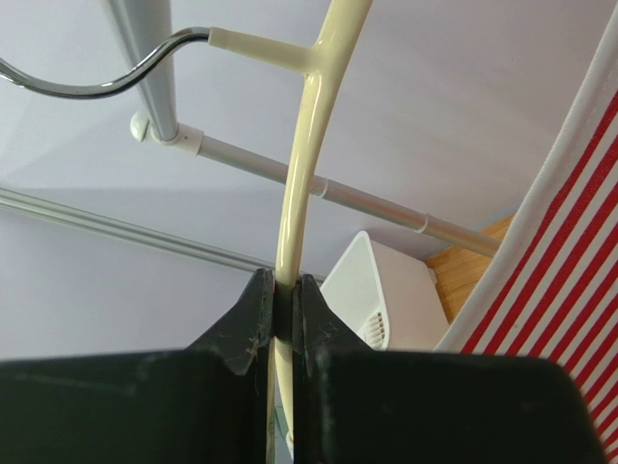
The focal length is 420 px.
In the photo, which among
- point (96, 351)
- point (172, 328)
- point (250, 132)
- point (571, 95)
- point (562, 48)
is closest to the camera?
point (562, 48)

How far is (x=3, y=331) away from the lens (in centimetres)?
77.1

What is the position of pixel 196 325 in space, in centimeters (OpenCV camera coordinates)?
(-25.8, 21.2, 93.2)

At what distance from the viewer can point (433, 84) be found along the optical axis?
1.667 feet

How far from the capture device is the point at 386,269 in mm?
765

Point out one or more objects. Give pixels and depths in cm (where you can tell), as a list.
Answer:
- hook (55,89)
- cream bar (304,174): 11.3 cm

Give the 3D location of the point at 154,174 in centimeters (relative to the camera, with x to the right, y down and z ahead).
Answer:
(-28.3, -10.4, 74.2)

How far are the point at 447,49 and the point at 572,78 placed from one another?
14.9cm

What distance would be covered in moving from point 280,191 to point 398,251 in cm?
29.3

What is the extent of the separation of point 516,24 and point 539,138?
0.19 m

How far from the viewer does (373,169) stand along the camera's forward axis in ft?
2.18

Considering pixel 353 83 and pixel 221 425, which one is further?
pixel 353 83

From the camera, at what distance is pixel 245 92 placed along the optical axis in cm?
54.2

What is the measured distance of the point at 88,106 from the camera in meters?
0.60

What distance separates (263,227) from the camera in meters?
0.88

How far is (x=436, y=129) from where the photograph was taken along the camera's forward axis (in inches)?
22.62

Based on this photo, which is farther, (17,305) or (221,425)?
(17,305)

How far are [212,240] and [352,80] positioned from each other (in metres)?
0.56
